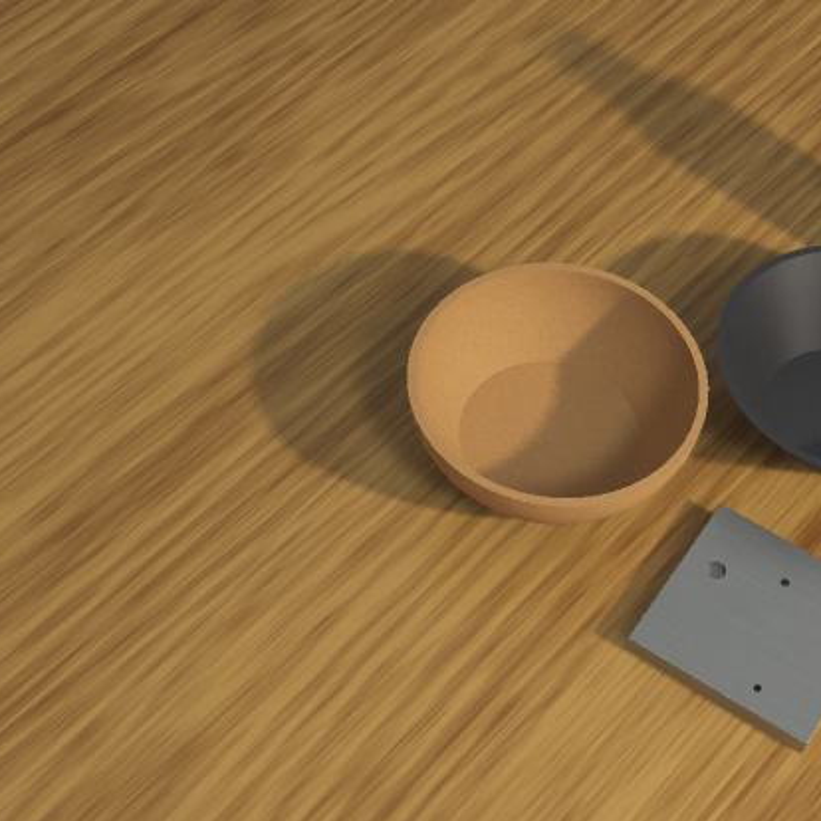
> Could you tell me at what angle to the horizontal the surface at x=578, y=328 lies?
57 deg.
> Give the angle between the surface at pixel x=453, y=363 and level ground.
58 deg.
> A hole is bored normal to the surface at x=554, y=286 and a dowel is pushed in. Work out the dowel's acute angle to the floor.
12 deg.
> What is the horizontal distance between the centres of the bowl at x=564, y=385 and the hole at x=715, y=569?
116 mm.
